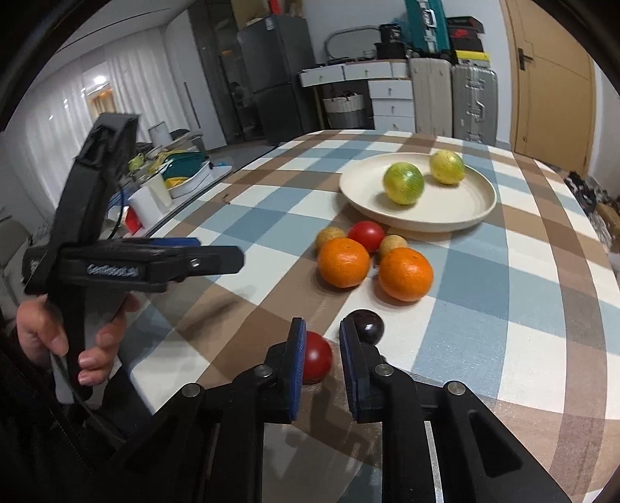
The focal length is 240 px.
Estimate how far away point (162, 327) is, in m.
0.20
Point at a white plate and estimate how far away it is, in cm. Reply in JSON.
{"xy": [444, 208], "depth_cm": 24.7}
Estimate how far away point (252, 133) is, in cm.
253.3
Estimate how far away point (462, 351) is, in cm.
13.5
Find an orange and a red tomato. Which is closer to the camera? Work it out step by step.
Orange: pixel (343, 262), depth ~ 17.4 cm
Red tomato: pixel (369, 235), depth ~ 20.0 cm
Compare the depths: 17.4 < 20.0
Closer: orange
